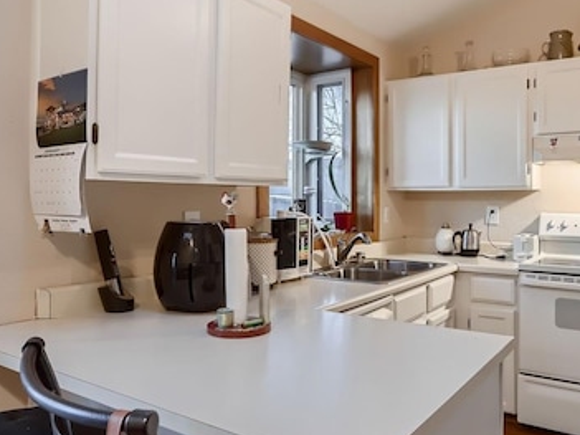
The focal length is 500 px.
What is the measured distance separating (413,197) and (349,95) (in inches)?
37.2

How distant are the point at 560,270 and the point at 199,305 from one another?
1929mm

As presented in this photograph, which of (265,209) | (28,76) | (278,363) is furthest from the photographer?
(265,209)

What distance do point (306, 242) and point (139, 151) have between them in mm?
1089

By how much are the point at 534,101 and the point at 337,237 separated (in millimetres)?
1470

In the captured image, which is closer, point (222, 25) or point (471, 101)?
point (222, 25)

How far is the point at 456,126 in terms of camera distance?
3.23 metres

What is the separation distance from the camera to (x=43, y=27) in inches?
63.7

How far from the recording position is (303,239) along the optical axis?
2422mm

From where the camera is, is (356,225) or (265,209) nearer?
(265,209)

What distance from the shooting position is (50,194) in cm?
159

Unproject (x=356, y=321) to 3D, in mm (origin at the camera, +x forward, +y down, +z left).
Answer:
(1602, 327, -213)

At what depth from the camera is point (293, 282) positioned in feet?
7.96

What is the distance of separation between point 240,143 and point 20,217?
744 millimetres

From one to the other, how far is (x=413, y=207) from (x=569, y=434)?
5.83ft

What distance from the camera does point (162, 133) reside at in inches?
63.6

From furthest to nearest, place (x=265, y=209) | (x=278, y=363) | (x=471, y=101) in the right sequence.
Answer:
(x=471, y=101), (x=265, y=209), (x=278, y=363)

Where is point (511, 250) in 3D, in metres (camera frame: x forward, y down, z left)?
(3.28, 0.22, -1.49)

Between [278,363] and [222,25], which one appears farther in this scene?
[222,25]

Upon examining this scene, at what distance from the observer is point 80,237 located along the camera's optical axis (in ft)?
5.94

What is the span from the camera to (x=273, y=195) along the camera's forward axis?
3103 millimetres

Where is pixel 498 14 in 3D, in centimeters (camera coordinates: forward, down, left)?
(332, -142, -145)

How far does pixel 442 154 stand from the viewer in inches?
129
